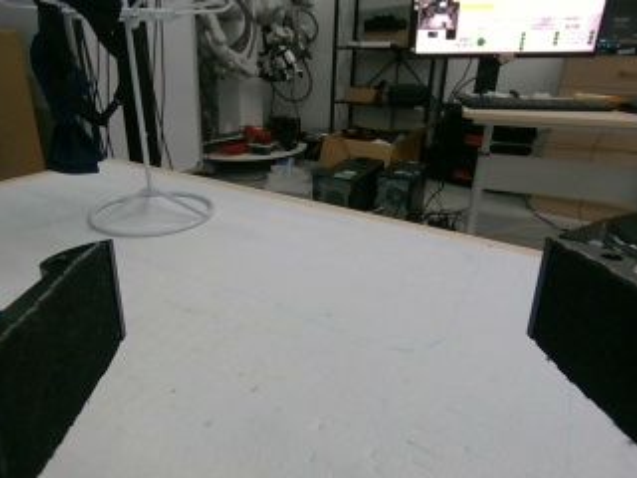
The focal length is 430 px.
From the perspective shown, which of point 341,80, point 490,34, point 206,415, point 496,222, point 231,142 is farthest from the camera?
point 341,80

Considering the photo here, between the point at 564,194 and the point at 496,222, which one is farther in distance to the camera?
the point at 496,222

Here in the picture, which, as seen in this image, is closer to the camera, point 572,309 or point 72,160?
point 572,309

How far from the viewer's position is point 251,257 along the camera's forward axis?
0.385 m

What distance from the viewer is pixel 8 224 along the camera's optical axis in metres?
0.436

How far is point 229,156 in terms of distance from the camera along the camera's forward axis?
2.880m

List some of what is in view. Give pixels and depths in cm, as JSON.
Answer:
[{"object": "dark cloth", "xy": [70, 110], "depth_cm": 37.6}]

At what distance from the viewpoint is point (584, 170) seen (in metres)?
1.695

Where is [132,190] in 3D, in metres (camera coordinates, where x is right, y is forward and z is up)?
(-0.247, 0.554, 0.065)

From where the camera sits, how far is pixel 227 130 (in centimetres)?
309.6

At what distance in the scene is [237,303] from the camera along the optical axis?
0.315m

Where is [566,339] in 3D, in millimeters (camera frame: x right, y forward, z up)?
(46, 84, -19)

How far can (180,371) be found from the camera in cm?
24.6

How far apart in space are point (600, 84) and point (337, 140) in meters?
1.292

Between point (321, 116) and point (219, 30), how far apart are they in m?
1.039

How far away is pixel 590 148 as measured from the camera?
2.157 metres

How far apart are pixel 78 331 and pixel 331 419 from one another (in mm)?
177

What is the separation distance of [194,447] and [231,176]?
9.251 feet
